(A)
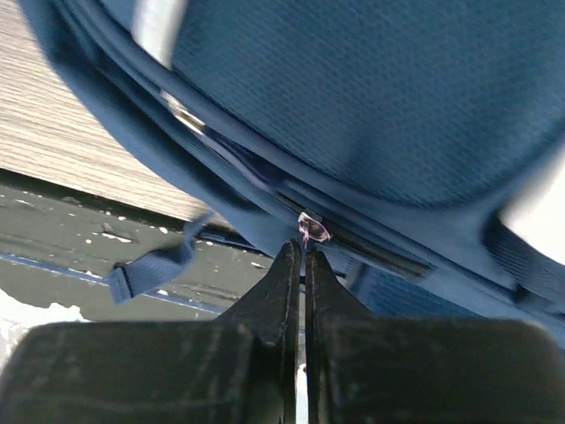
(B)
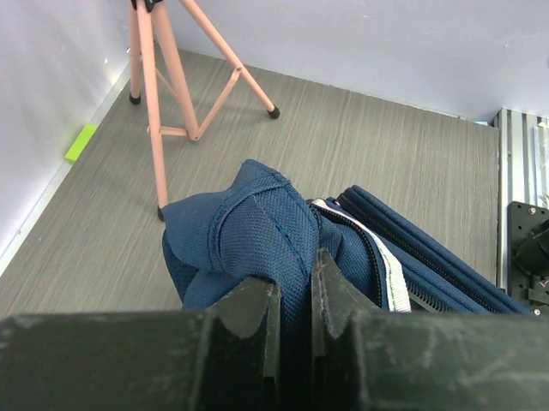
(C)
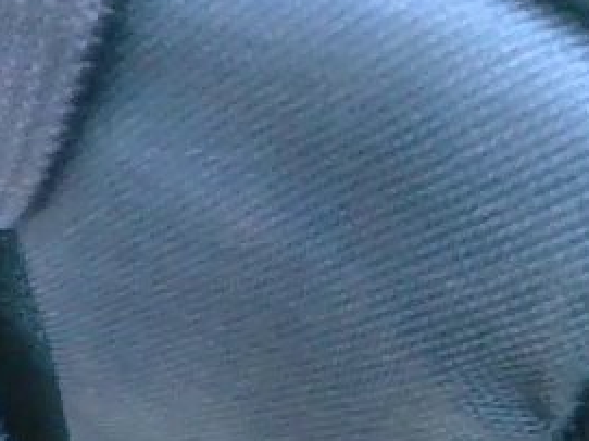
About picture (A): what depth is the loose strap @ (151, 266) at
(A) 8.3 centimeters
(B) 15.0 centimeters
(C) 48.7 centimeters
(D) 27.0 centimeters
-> (D)
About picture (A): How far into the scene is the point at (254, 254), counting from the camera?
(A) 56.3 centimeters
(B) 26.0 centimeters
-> (B)
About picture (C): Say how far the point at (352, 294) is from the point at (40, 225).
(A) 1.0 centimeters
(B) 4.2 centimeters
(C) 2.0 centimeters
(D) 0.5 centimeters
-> (B)
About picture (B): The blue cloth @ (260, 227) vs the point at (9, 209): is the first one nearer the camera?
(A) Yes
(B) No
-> (A)
